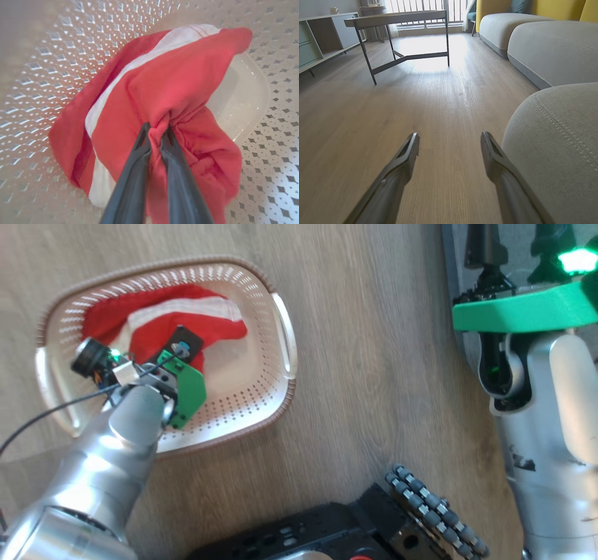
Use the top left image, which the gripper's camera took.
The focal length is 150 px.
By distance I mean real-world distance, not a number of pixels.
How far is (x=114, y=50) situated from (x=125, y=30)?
0.023 meters

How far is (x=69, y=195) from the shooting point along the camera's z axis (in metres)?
0.180

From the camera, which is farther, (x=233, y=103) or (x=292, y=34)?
(x=233, y=103)

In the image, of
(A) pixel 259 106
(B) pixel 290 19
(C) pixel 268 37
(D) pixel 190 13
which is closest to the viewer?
(B) pixel 290 19

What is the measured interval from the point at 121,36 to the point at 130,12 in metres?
0.023

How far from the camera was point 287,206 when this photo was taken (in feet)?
0.369

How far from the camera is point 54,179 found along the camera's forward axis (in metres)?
0.177

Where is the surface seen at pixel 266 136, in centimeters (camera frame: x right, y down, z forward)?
(13.7, 2.8, 16.6)

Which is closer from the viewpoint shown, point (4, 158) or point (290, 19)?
point (290, 19)

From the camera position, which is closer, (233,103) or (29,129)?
(29,129)

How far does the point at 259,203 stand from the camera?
0.438ft

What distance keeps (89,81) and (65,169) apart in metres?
0.101

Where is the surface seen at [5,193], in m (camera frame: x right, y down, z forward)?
(-0.118, 0.067, 0.130)

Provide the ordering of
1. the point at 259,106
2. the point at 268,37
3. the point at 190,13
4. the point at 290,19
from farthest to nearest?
the point at 259,106
the point at 190,13
the point at 268,37
the point at 290,19

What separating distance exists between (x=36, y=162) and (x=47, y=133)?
0.030 meters

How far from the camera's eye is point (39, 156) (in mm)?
163

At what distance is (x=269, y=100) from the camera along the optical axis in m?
0.170

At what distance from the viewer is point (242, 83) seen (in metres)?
0.187

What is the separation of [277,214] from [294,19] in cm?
15.3

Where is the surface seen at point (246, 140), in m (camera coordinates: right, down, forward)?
(0.126, 0.037, 0.190)

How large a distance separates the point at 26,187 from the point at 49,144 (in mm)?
43

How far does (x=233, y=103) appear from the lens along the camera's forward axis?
0.194 metres

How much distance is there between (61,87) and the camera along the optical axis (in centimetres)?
14.0
